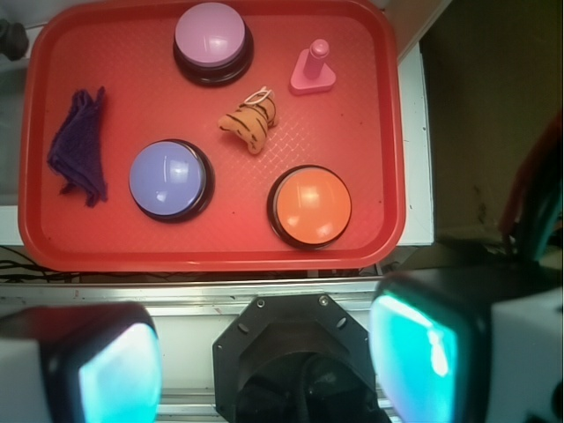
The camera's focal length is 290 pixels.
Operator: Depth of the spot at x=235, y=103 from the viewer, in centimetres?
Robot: 31.0 cm
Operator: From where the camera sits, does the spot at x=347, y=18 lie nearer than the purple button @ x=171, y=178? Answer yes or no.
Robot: no
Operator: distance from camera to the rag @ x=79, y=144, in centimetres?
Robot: 27.6 cm
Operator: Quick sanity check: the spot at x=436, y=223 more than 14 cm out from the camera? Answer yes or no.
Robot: yes
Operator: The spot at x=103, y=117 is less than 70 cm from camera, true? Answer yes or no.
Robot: yes
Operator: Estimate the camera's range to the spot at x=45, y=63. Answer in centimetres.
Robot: 30.5 cm
